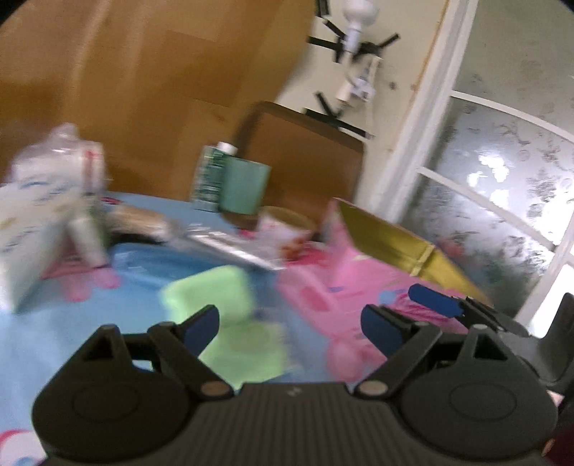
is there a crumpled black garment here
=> No
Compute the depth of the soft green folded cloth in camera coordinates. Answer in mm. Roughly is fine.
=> Approximately 183mm
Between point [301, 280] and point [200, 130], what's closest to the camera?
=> Point [301, 280]
